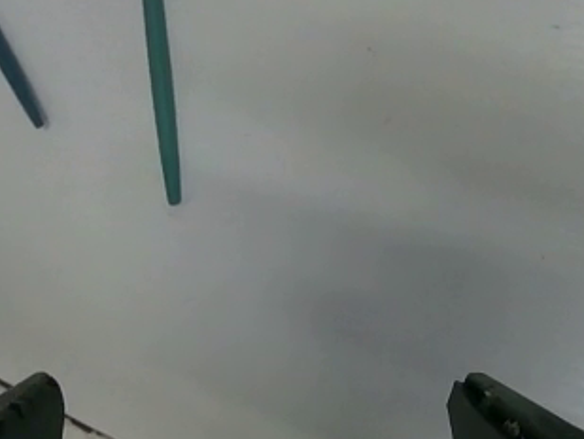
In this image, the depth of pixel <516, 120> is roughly 24 centimetres.
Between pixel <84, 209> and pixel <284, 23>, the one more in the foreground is pixel <284, 23>.
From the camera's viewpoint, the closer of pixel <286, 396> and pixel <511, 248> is pixel <511, 248>.
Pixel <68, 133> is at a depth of 33 centimetres.
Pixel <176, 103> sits 30 centimetres from the camera.
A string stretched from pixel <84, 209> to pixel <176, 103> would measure 7 centimetres.
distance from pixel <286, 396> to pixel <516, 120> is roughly 14 centimetres
